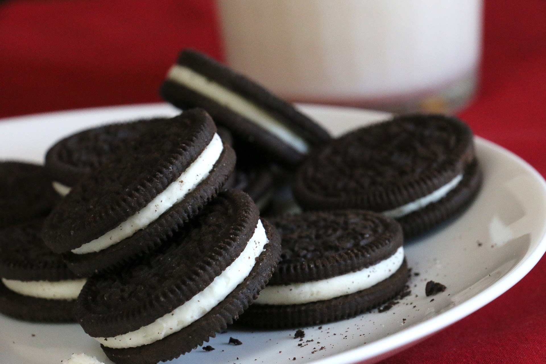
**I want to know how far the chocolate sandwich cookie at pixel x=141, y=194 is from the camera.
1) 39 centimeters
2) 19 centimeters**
2) 19 centimeters

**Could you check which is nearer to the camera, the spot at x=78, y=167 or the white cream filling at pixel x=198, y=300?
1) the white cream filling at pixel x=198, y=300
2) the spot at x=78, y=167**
1) the white cream filling at pixel x=198, y=300

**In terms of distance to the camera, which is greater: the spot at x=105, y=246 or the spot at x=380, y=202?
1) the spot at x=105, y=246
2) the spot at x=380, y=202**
2) the spot at x=380, y=202

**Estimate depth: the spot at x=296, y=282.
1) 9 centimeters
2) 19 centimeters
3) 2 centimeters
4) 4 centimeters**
2) 19 centimeters

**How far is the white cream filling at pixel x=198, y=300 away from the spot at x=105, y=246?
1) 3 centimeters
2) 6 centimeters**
1) 3 centimeters

